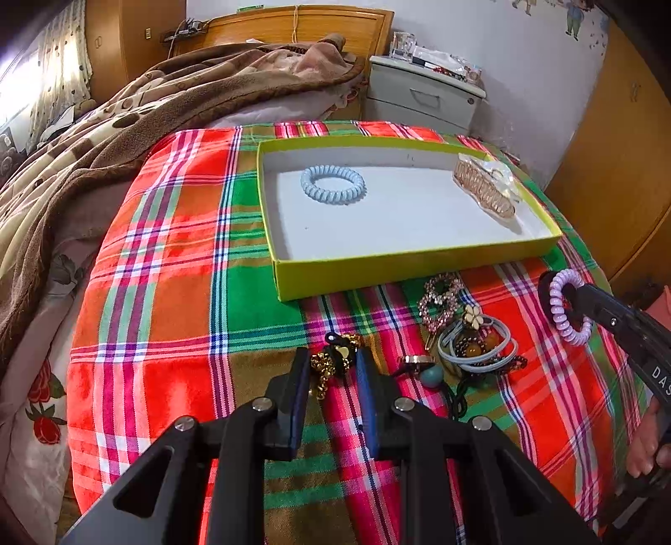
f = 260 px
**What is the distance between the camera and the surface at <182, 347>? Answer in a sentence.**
I'd say 12.3 cm.

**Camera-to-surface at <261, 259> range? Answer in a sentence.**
Its depth is about 16.4 cm.

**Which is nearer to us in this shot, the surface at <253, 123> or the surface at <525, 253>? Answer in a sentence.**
Pretty sure it's the surface at <525, 253>.

